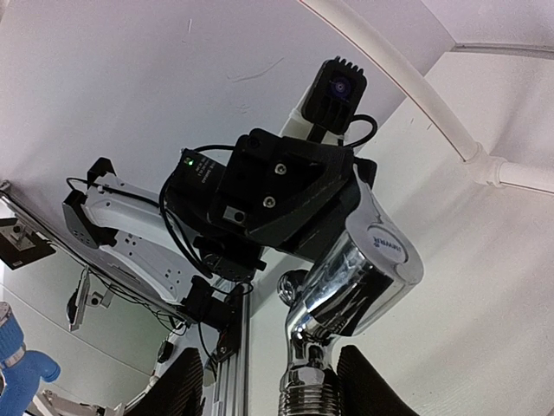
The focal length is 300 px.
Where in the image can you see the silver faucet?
[363,269]

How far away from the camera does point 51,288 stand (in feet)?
4.376

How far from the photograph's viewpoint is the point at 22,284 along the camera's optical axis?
4.291 ft

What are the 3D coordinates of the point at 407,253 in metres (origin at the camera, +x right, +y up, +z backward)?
(0.041, -0.014, -0.084)

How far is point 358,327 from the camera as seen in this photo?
8.5 cm

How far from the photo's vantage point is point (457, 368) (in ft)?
0.672

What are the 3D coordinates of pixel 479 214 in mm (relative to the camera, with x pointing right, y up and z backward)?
(233, -7, -279)

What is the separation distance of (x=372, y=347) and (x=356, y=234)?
289mm

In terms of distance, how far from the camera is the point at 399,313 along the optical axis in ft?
1.000

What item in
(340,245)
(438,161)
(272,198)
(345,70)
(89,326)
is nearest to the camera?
(340,245)

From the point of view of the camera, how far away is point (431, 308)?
0.891 ft

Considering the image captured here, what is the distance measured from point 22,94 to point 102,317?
136.5cm

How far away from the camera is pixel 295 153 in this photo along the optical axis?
16.4 cm

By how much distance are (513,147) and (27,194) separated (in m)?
1.077

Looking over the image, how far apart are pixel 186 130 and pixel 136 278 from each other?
1.556 ft

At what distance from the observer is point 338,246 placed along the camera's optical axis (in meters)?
0.082

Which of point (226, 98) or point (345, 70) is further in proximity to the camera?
point (226, 98)
